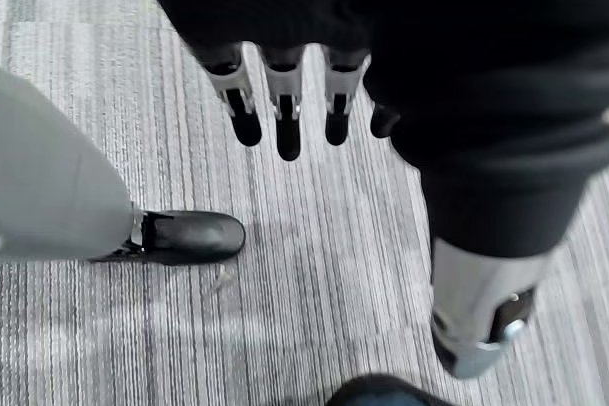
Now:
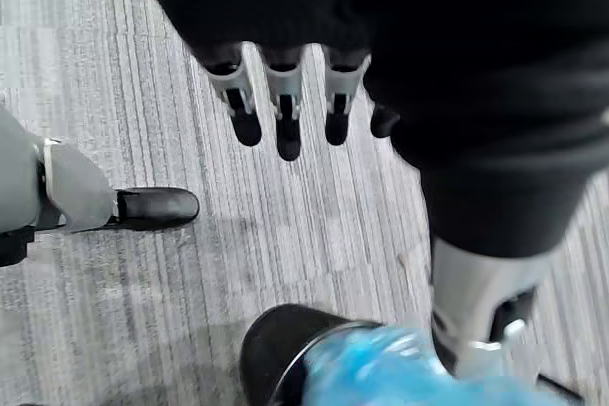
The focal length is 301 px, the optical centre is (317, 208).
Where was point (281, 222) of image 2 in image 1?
[345, 253]
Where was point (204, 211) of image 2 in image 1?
[251, 238]
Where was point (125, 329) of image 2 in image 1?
[144, 396]
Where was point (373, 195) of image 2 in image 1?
hidden
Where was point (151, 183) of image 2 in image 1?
[190, 202]
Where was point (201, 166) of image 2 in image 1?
[250, 181]
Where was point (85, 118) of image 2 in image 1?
[119, 124]
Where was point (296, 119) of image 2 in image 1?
on the gripper
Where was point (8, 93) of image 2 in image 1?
hidden
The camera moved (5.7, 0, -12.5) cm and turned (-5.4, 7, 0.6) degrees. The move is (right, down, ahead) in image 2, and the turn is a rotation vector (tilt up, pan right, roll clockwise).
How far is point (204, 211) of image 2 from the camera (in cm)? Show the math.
Match in image 1: (251, 238)
Lens distortion: small
With the camera's turn undone = (251, 238) rotated by (5.4, -7, -0.6) degrees = (212, 211)
Disparity in x = 212 - 204 = 8 px, too small to triangulate
Estimated depth: about 52.3 cm
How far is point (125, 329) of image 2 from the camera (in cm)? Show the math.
Match in image 1: (144, 396)
Lens distortion: small
With the camera's turn undone = (144, 396) rotated by (5.4, -7, -0.6) degrees = (105, 374)
Disparity in y = 374 - 329 = 45 px
Pixels from centre = 374 - 208 = 166 px
Depth = (focal length * move down - pixels from centre * move ahead) / disparity = (301 * 0 - 166 * (-12.5)) / 45 = (0 - (-2075)) / 45 = 2075 / 45 = 46.1 cm
